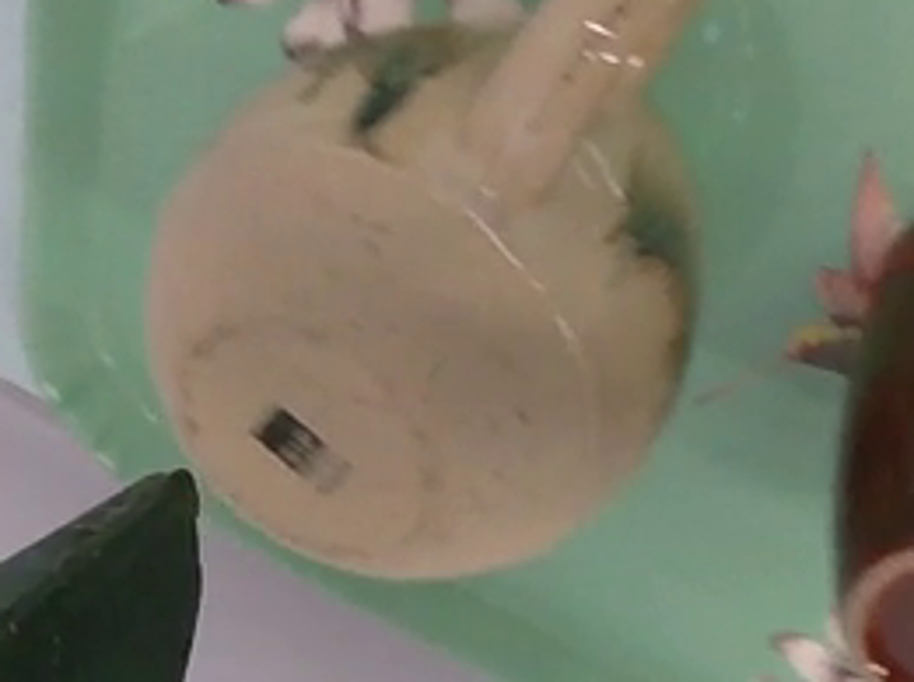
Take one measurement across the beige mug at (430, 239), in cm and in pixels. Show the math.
True size ≈ 9.5 cm
Edge pixels: (159, 225), (694, 253)
Apparent size = sqrt((694 - 159)^2 + (253 - 225)^2) = 536 px
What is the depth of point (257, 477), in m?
0.240
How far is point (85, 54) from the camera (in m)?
0.322
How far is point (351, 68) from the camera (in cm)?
23.5
